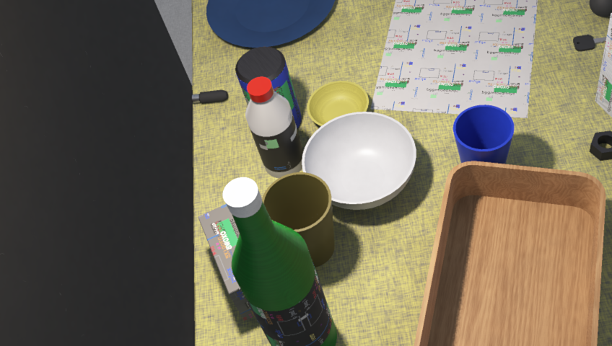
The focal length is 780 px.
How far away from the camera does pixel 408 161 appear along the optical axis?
981mm

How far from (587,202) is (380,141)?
0.877 ft

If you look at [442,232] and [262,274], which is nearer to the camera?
[262,274]

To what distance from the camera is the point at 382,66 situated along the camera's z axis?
111.9 centimetres

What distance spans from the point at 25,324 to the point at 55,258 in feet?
0.471

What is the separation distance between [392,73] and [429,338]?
0.408 metres

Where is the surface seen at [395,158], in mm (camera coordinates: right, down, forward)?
(116, -19, 1004)

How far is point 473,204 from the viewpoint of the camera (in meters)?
0.954

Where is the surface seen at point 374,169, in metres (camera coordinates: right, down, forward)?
(0.089, -0.004, 1.011)

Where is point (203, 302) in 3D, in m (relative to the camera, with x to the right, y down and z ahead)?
(-0.125, 0.158, 0.946)

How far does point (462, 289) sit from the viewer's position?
891 mm

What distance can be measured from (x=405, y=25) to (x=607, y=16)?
28.4cm

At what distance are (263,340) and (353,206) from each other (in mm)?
191

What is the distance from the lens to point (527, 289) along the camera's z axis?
34.52 inches

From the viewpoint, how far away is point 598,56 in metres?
1.059

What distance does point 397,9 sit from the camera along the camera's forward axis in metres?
1.182

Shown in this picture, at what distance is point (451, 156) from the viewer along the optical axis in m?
1.006

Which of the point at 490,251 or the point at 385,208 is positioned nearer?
the point at 490,251

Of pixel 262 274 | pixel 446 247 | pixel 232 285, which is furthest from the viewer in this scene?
pixel 446 247

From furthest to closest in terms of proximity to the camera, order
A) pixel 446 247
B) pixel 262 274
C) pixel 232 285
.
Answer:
pixel 446 247 > pixel 232 285 > pixel 262 274

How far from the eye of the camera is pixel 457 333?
861mm

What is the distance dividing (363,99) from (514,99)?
0.202 metres

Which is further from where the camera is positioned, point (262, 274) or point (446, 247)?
point (446, 247)
